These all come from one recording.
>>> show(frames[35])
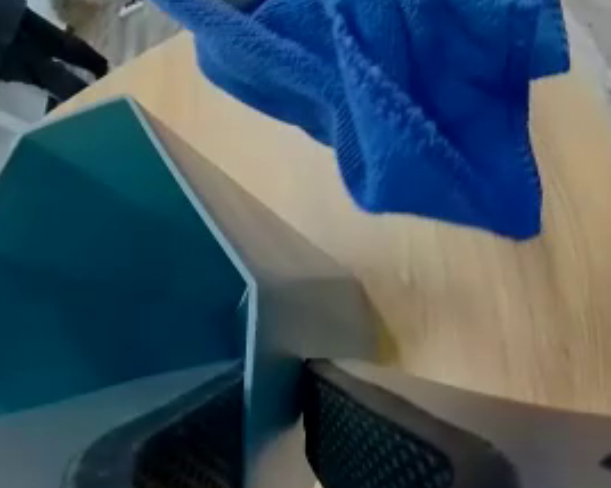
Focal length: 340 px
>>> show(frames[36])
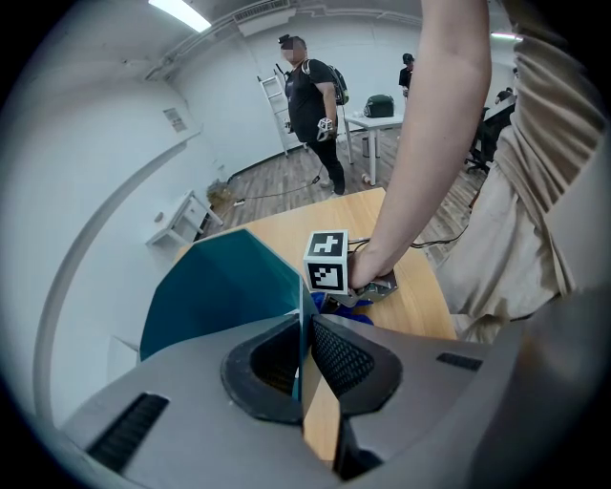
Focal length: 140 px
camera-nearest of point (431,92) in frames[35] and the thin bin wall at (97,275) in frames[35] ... Point (431,92) in frames[35]
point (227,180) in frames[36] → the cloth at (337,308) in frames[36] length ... 167.9 inches
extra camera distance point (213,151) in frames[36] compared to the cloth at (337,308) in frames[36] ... 103.9 inches
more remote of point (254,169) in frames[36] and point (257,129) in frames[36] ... Point (254,169) in frames[36]
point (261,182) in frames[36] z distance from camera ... 107.9 inches
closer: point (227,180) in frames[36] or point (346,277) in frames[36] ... Point (346,277) in frames[36]
